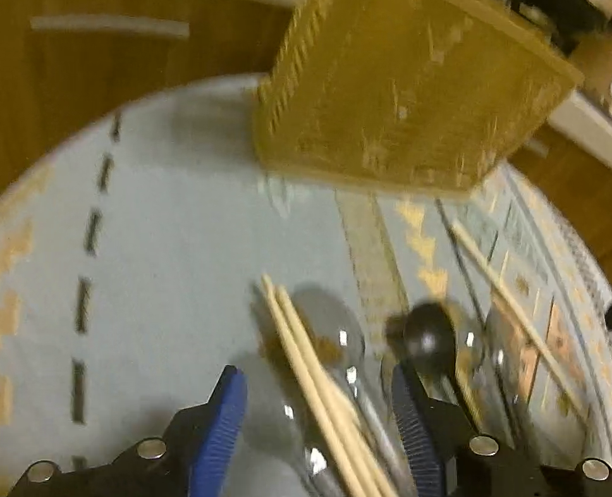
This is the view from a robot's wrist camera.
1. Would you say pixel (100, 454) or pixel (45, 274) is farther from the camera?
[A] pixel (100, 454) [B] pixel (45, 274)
[B]
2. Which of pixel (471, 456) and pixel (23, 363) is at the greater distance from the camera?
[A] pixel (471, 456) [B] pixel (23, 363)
[B]
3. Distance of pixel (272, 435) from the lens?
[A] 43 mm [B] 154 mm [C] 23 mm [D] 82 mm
[B]
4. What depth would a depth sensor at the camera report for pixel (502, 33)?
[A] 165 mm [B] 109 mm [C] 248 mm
[A]
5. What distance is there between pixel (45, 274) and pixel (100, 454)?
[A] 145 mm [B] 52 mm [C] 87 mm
[C]
